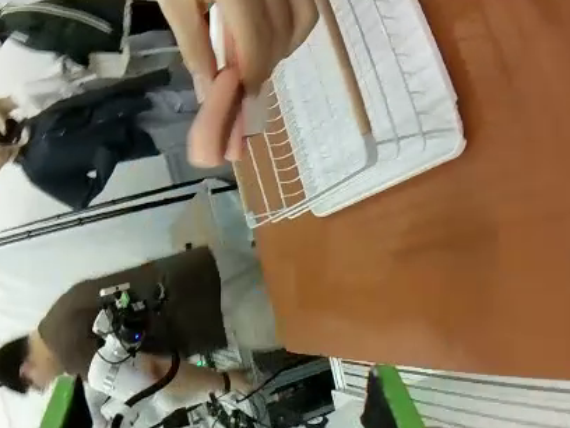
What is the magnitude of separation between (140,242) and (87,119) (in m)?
1.504

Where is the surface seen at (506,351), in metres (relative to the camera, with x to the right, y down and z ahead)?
(0.278, 0.163, 0.571)

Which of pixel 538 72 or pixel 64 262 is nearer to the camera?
pixel 538 72

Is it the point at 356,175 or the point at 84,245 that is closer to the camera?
the point at 356,175

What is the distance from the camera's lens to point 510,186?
528 millimetres

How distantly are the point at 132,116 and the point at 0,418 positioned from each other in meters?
3.247

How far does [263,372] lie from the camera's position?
85.73 inches

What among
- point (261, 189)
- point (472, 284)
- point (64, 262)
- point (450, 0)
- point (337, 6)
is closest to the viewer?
point (450, 0)

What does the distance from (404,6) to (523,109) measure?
0.209 metres

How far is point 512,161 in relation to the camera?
0.519 metres

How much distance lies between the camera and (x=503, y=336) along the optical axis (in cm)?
57.1

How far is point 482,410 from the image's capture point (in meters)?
0.743

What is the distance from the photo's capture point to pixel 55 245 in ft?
10.988

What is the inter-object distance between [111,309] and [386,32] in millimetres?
873

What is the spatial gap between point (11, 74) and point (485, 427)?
540.9 centimetres

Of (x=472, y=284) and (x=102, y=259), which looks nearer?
(x=472, y=284)

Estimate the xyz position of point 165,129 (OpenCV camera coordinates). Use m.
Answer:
(-0.606, -0.442, 2.531)

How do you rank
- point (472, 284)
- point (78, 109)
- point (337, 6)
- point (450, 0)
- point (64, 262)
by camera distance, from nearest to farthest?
point (450, 0) → point (472, 284) → point (337, 6) → point (78, 109) → point (64, 262)

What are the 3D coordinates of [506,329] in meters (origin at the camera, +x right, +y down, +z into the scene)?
(0.272, 0.134, 0.565)

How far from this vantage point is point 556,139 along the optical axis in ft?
1.499

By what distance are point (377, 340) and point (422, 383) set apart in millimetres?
144

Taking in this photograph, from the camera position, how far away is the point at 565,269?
0.474 meters

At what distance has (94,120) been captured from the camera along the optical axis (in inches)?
91.96
